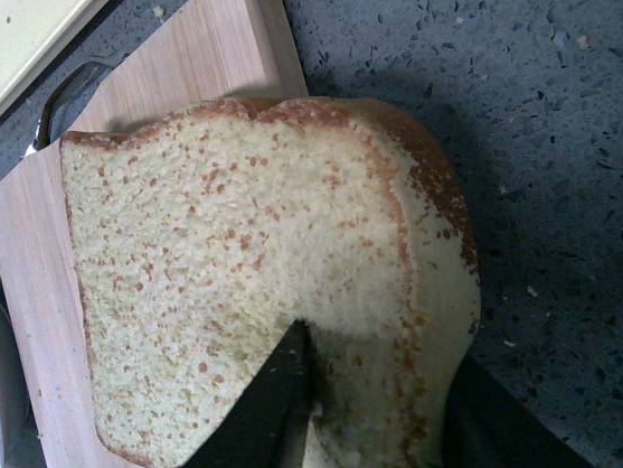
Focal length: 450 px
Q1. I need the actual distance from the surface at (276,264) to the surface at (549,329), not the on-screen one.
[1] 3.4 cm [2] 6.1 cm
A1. 2

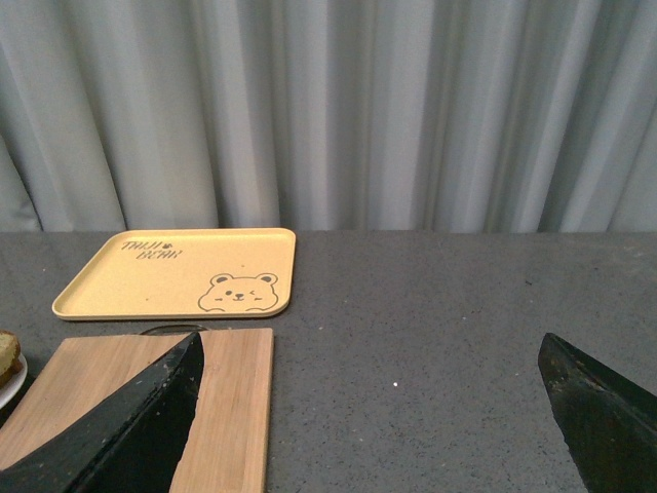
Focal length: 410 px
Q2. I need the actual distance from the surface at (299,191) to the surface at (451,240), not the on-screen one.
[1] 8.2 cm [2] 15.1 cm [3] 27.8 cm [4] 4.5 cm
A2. 3

